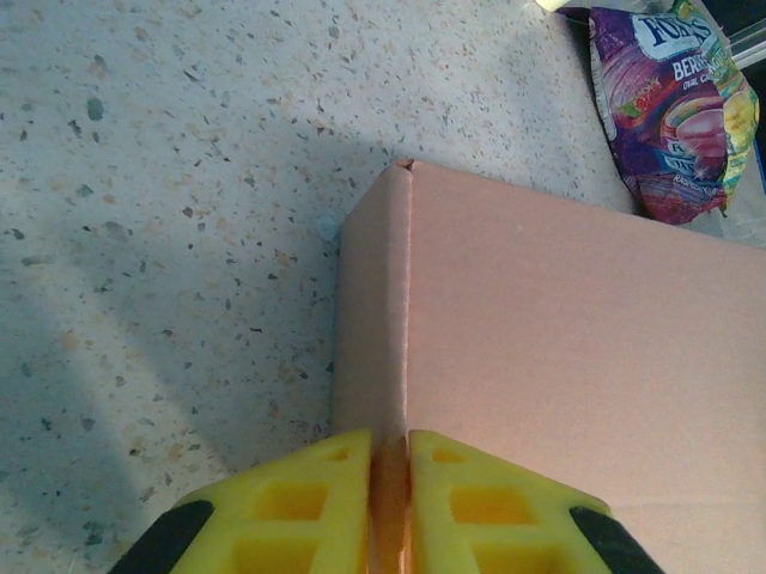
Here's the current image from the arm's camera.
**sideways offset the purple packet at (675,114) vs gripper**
About 18.0 cm right.

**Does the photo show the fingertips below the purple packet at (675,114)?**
Yes.

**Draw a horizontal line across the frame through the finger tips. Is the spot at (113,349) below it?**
No.

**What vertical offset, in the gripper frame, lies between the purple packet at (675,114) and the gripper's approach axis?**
Approximately 3.7 cm up.

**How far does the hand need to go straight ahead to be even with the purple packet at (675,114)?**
The purple packet at (675,114): 24.6 cm.

